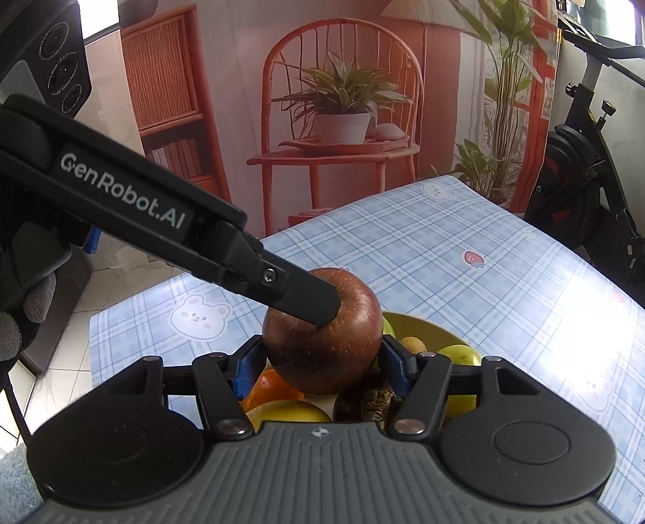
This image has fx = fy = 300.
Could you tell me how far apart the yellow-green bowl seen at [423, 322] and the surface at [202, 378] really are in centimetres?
17.4
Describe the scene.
A black gripper holds a reddish-brown apple over a bowl of fruit on a table with a blue plaid, cartoon-patterned cloth. Behind the table is a printed backdrop showing a chair with a potted plant and a bookshelf. An exercise bike stands at the right.
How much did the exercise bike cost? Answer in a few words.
Can't tell from the photo.
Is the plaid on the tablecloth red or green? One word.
Blue
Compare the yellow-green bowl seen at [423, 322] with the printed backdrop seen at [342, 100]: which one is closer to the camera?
yellow-green bowl
